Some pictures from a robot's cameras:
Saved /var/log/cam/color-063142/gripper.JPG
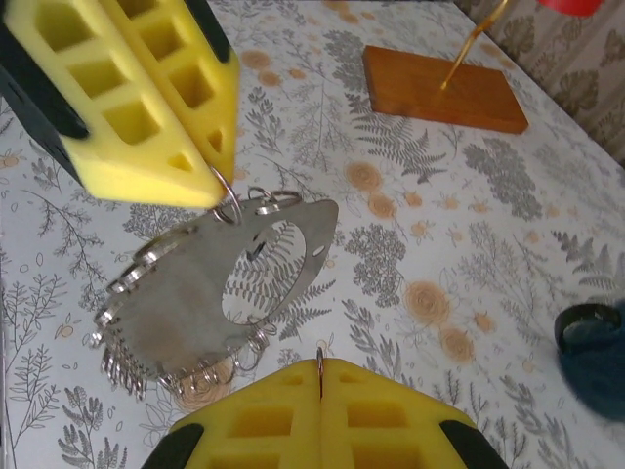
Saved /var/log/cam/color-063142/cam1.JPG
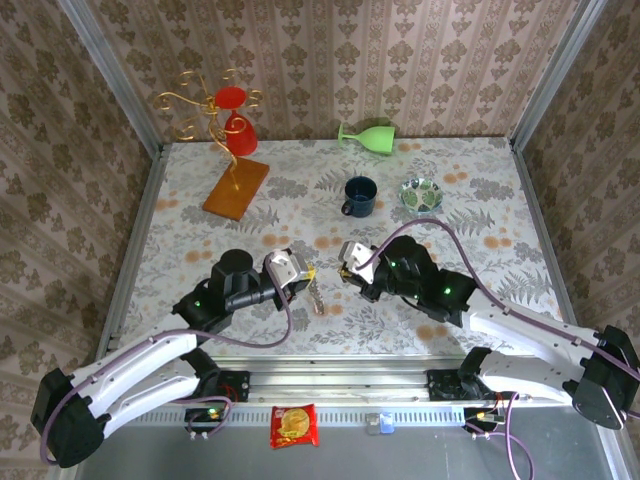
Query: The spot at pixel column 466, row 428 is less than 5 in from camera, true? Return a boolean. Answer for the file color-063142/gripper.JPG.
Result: true
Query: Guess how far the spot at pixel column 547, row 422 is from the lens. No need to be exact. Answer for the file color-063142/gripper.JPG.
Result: 12 in
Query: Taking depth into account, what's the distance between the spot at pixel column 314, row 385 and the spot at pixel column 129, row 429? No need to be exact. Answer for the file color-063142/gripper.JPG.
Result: 9 in
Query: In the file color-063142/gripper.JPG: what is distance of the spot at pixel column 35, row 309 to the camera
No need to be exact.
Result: 10 in
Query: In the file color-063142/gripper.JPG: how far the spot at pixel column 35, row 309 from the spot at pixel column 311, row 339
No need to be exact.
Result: 8 in
